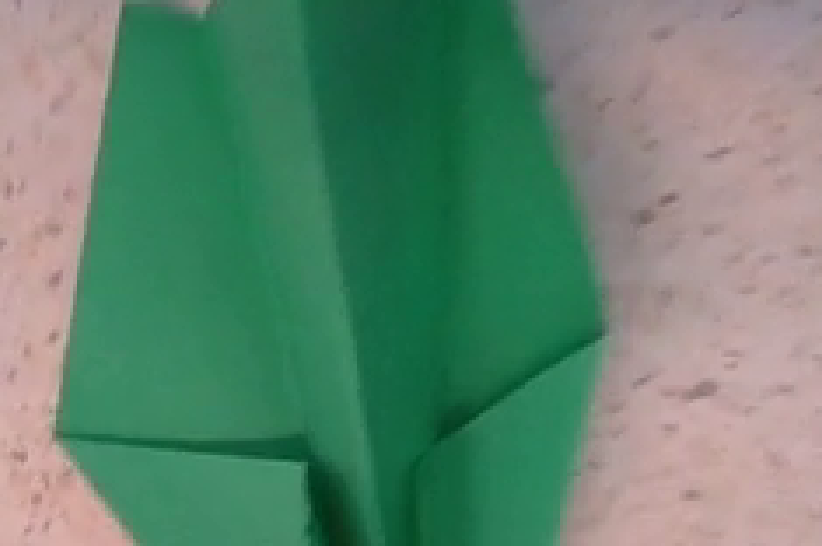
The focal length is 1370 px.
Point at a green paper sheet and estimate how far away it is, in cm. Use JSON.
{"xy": [337, 337], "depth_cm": 25.8}
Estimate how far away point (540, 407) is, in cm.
25.6
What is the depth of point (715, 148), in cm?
29.5
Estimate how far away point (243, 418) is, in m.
0.281
